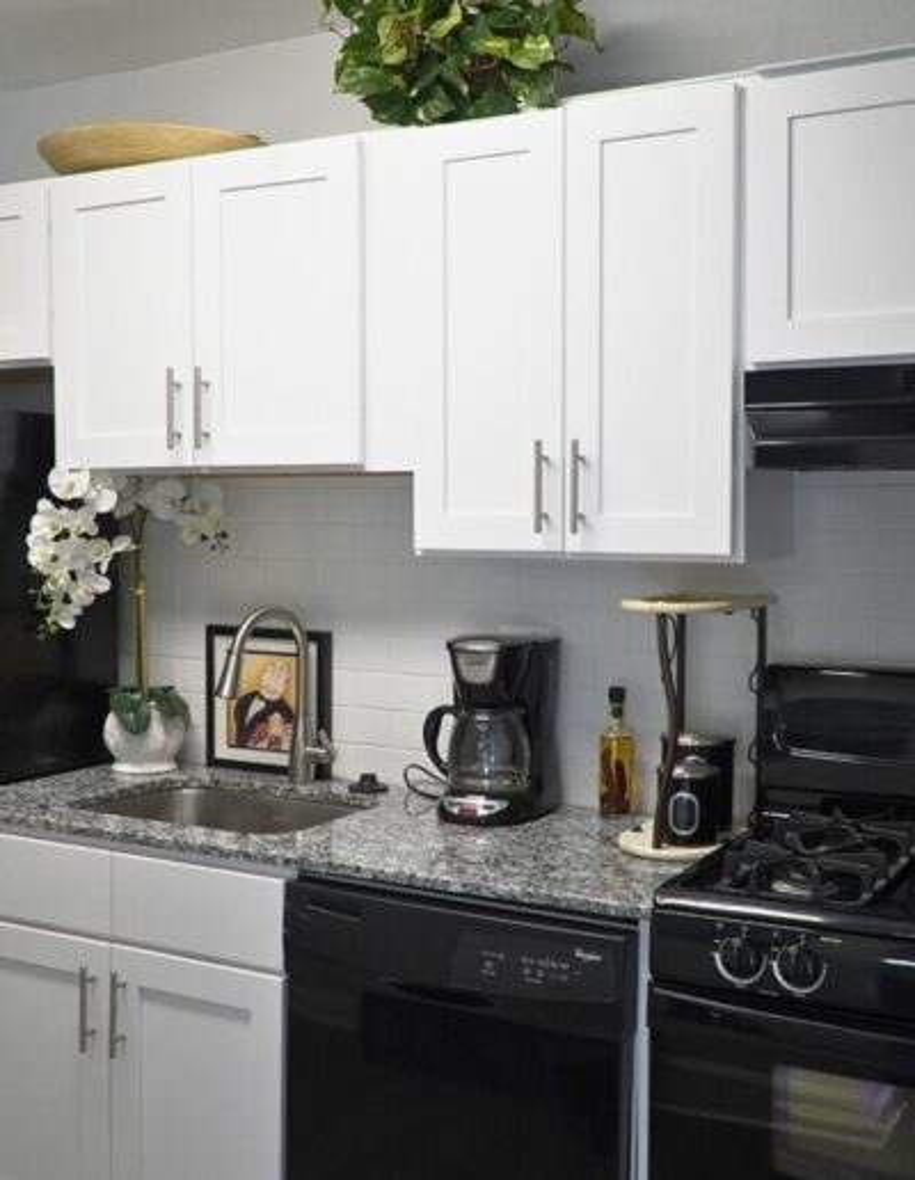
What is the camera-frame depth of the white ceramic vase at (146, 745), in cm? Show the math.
Edge pixels: (103, 740), (186, 740)
Real size parallel to the image plane ≈ 18.9 cm
Size in the image = 186 - 103 = 83 px
Focal length ≈ 1430 px
Distance = focal length * real size / size in the image = 1430 * 18.9 / 83 = 325.6 cm
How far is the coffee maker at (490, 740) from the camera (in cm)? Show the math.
Edge pixels: (490, 633), (490, 825)
Real size parallel to the image plane ≈ 37.2 cm
Size in the image = 825 - 633 = 192 px
Distance = focal length * real size / size in the image = 1430 * 37.2 / 192 = 277.1 cm
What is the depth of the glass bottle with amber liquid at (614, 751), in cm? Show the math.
Edge pixels: (616, 684), (616, 817)
Real size parallel to the image plane ≈ 26.0 cm
Size in the image = 817 - 684 = 133 px
Distance = focal length * real size / size in the image = 1430 * 26.0 / 133 = 279.5 cm
